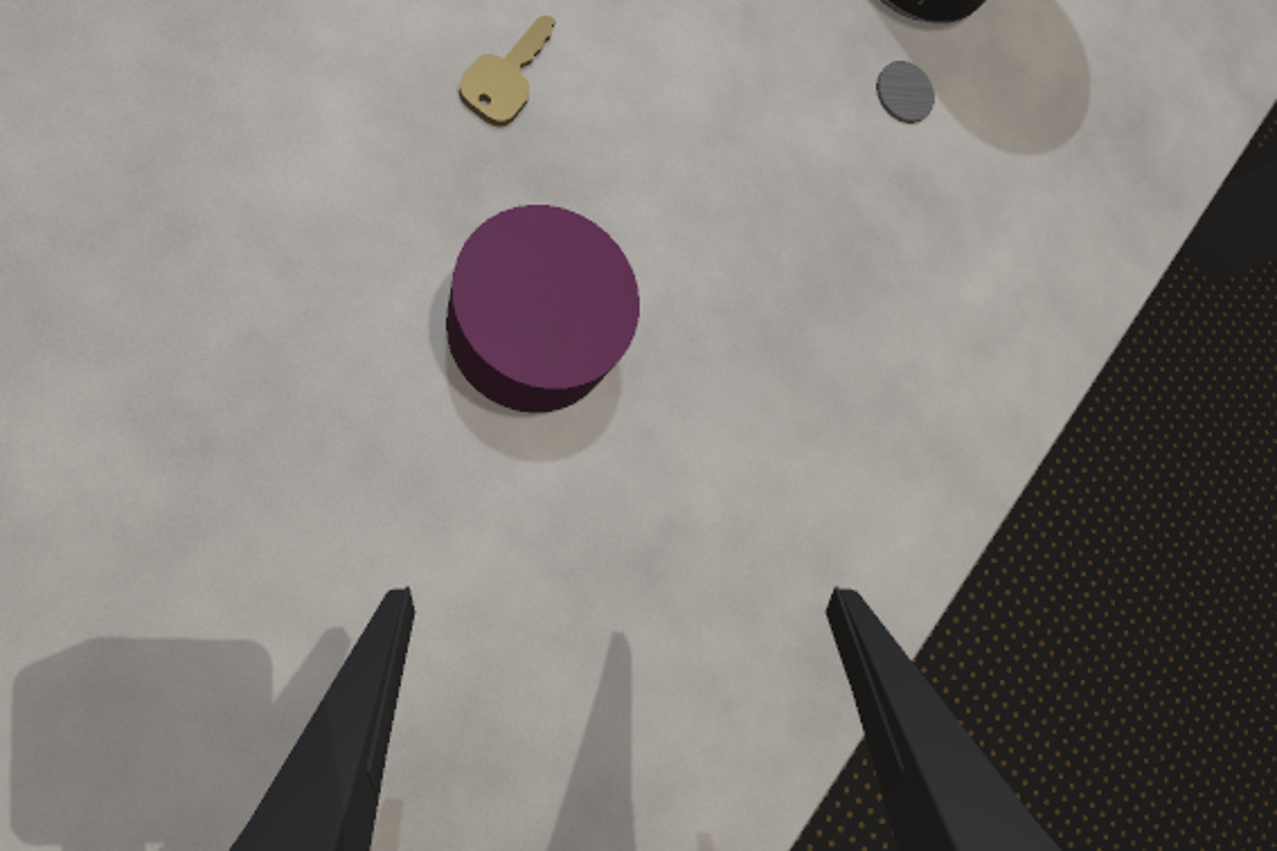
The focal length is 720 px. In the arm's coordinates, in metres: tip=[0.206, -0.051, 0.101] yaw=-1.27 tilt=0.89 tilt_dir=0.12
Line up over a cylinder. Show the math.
Cylinder: at (539, 307)
Where the gripper would land, going straight down: (537, 599)
Offset right in the picture ≈ -0.005 m
Offset up in the picture ≈ 0.080 m
Picture right, in the arm's axes = (cos(yaw), sin(yaw)) = (cos(-1.27), sin(-1.27)) = (0.296, -0.955)
Picture up, in the arm's axes = (-sin(yaw), cos(yaw)) = (0.955, 0.296)
Move = offset right × picture right + offset up × picture up = -0.005 × (0.296, -0.955) + 0.080 × (0.955, 0.296) = (0.075, 0.028) m
Target = tip + move = (0.206, -0.051) + (0.075, 0.028) = (0.281, -0.023) m
Length of the move = √(0.075² + 0.028²) = 0.080 m
Lined up before the move (within 0.02 m)? 0.080 ≥ 0.02, so no
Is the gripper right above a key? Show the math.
Key: at (503, 77)
Where the gripper would land, going straight down: (537, 599)
Offset right in the picture ≈ -0.014 m
Offset up in the picture ≈ 0.165 m
Picture right, in the arm's axes = (cos(yaw), sin(yaw)) = (cos(-1.27), sin(-1.27)) = (0.296, -0.955)
Picture up, in the arm's axes = (-sin(yaw), cos(yaw)) = (0.955, 0.296)
Move = offset right × picture right + offset up × picture up = -0.014 × (0.296, -0.955) + 0.165 × (0.955, 0.296) = (0.153, 0.062) m
Target = tip + move = (0.206, -0.051) + (0.153, 0.062) = (0.359, 0.011) m
Length of the move = √(0.153² + 0.062²) = 0.165 m
Lined up (within 0.02 m)? 0.165 ≥ 0.02, so no
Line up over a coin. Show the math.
Coin: at (906, 91)
Where the gripper would land, going straight down: (537, 599)
Offset right in the picture ≈ 0.137 m
Offset up in the picture ≈ 0.189 m
Picture right, in the arm's axes = (cos(yaw), sin(yaw)) = (cos(-1.27), sin(-1.27)) = (0.296, -0.955)
Picture up, in the arm's axes = (-sin(yaw), cos(yaw)) = (0.955, 0.296)
Move = offset right × picture right + offset up × picture up = 0.137 × (0.296, -0.955) + 0.189 × (0.955, 0.296) = (0.221, -0.075) m
Target = tip + move = (0.206, -0.051) + (0.221, -0.075) = (0.427, -0.126) m
Length of the move = √(0.221² + (-0.075)²) = 0.233 m
Lined up before the move (within 0.02 m)? 0.233 ≥ 0.02, so no
